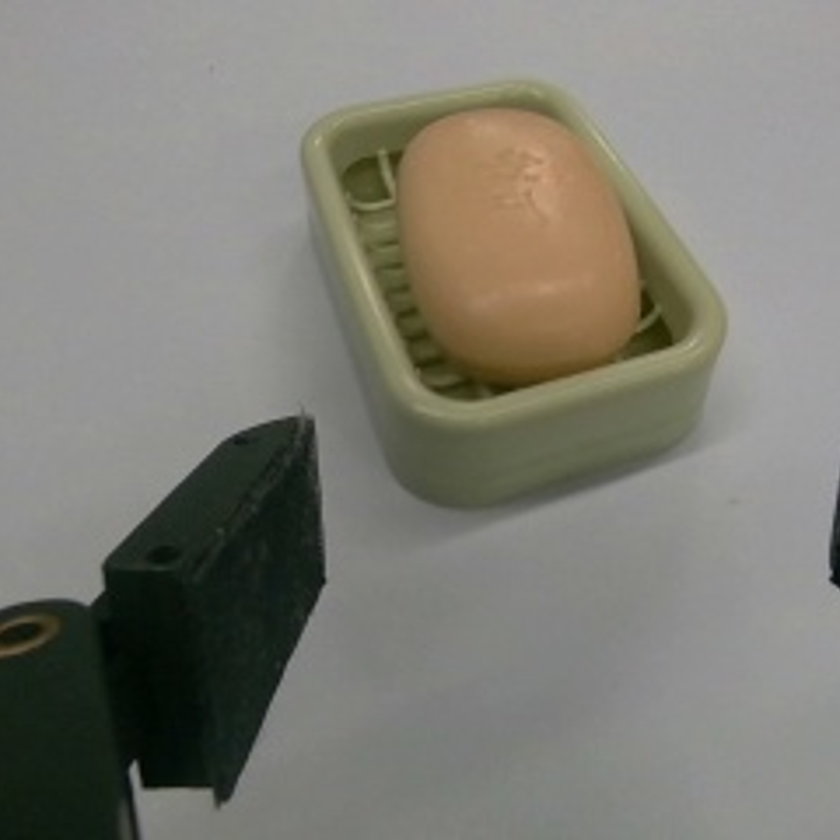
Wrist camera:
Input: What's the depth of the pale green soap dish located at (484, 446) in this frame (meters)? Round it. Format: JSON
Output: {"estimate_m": 0.16}
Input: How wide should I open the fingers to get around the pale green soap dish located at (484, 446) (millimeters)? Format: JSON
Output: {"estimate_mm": 85}
